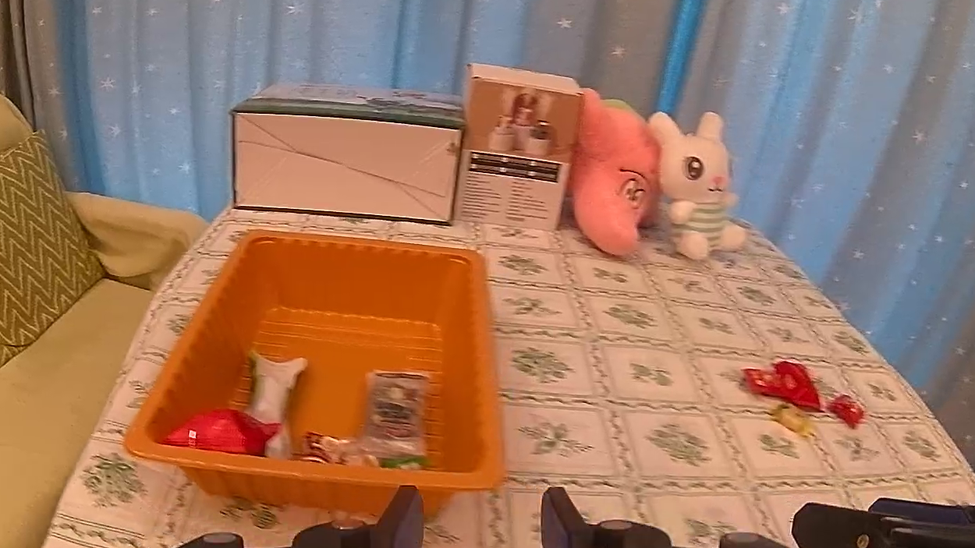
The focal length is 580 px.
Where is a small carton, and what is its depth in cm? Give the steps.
Position in the image: (519, 113)
Edges: (465, 141), (573, 153)
Apparent span = √((573 − 465)² + (153 − 141)²) = 109 px
True span ≈ 13.0 cm
Depth = focal length × true span ÷ apparent span = 580 × 13.0 ÷ 109 = 69.2 cm
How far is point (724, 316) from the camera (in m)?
0.613
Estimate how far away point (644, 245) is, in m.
0.740
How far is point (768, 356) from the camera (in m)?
0.563
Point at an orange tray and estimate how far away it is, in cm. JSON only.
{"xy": [359, 306], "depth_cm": 51.1}
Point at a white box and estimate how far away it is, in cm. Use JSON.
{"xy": [311, 148], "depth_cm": 62.2}
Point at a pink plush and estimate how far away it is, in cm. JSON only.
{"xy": [615, 176], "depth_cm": 69.6}
